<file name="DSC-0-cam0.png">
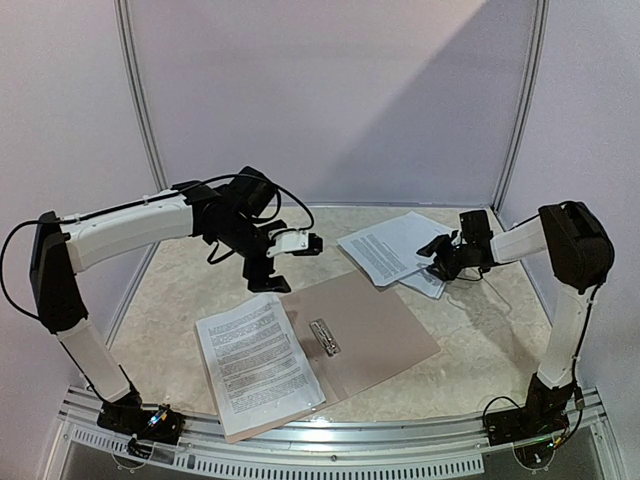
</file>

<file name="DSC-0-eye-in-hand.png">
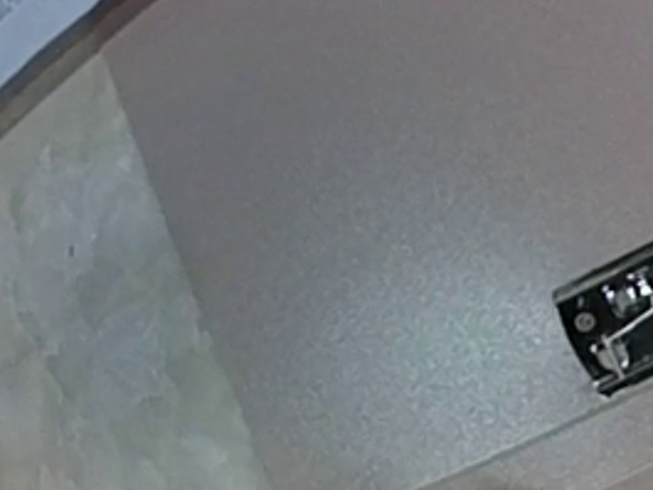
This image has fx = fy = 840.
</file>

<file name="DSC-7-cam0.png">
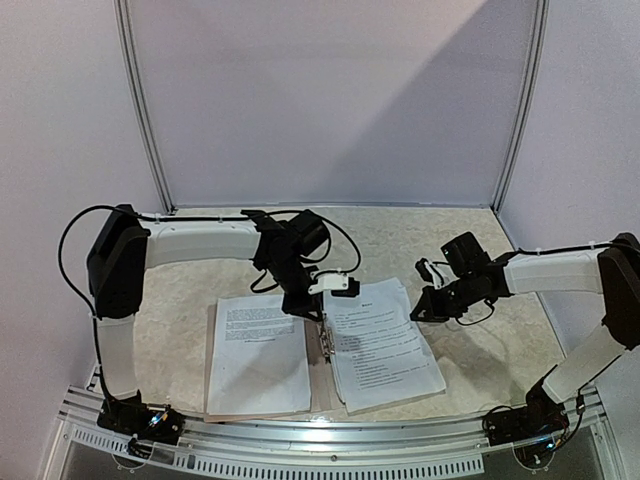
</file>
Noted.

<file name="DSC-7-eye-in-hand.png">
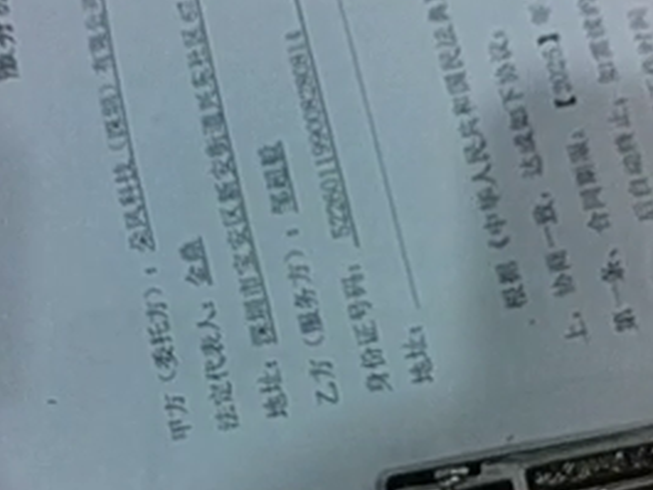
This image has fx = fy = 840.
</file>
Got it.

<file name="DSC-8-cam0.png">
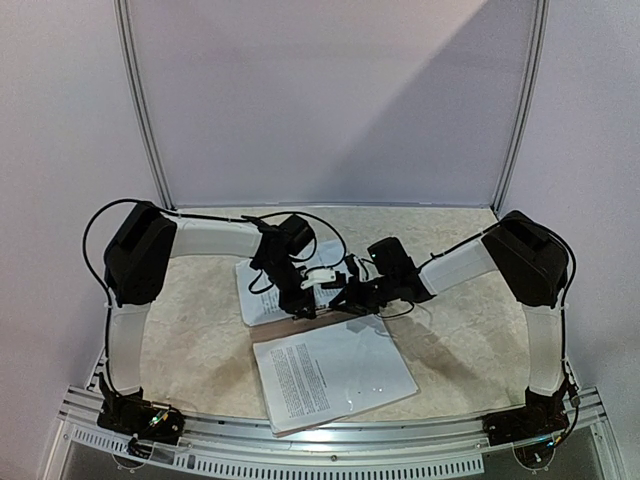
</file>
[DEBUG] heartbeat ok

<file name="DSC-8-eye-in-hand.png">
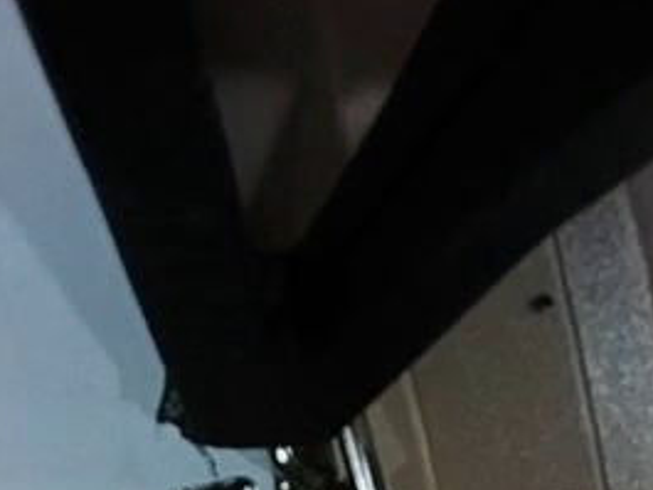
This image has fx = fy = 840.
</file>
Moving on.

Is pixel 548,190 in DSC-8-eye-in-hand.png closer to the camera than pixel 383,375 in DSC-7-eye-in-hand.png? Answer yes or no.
Yes.
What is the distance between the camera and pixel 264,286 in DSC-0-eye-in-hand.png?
0.267 meters.
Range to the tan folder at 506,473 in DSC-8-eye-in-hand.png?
0.096 meters.
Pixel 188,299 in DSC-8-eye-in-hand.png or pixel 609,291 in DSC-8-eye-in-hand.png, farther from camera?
Pixel 609,291 in DSC-8-eye-in-hand.png.
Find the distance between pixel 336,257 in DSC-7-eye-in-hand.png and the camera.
0.146 meters.
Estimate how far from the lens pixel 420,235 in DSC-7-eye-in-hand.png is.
0.145 meters.
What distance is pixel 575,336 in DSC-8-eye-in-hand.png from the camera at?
0.097 meters.
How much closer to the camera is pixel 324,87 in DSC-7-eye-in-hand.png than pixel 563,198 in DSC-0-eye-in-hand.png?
0.090 meters.
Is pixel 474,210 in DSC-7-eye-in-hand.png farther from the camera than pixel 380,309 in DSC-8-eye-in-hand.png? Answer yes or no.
Yes.
